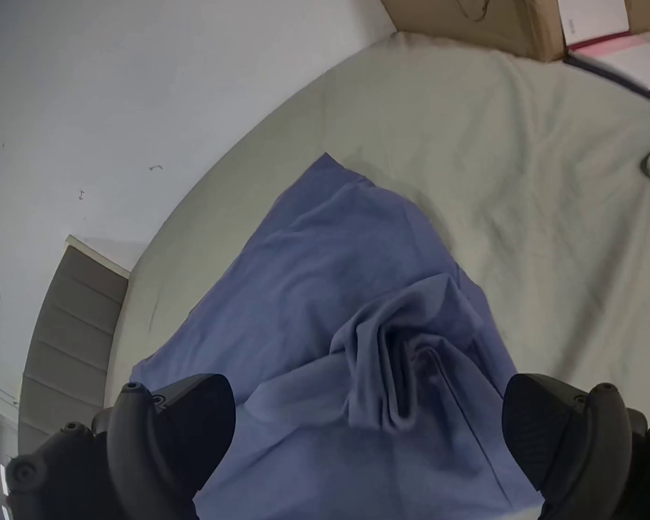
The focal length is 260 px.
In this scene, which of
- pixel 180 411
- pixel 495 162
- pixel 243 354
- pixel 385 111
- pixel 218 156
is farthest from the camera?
pixel 218 156

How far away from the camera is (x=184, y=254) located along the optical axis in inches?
22.29

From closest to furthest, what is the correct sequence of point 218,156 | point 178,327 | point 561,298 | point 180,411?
point 180,411 < point 561,298 < point 178,327 < point 218,156

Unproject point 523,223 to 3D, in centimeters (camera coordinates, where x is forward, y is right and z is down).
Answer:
(15.6, 14.6, -2.8)

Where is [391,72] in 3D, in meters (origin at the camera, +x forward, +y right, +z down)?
(0.417, 0.116, -0.367)

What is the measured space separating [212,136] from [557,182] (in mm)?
923

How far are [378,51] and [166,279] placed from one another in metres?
0.785

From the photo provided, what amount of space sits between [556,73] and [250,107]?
811 millimetres

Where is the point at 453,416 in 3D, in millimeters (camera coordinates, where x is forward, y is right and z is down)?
(134, 78, 100)

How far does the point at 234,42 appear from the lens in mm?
581

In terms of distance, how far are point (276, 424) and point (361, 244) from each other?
173 mm

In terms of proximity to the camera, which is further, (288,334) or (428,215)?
(288,334)

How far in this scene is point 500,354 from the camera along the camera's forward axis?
13.0 cm

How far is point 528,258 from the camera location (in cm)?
14.5

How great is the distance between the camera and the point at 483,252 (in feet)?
0.551

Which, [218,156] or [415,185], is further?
[218,156]

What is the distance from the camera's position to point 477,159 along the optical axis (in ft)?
0.681

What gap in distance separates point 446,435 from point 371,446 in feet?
0.171

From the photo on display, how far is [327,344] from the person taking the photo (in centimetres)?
21.8

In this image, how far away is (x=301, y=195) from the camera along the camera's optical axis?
305 millimetres

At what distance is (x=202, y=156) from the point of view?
827 mm

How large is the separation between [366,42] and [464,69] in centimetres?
52.4

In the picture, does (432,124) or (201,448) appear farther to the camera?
(432,124)
